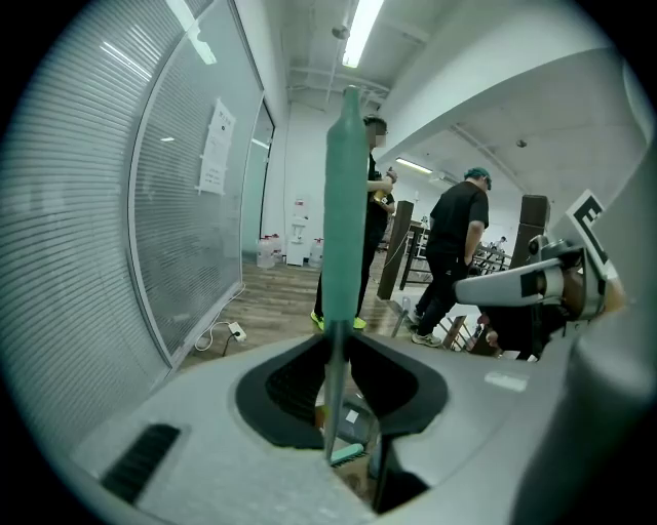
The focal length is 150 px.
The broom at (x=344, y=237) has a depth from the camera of 7 centimeters.
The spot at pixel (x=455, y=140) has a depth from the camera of 245 centimeters.
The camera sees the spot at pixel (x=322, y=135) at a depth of 246 centimeters.
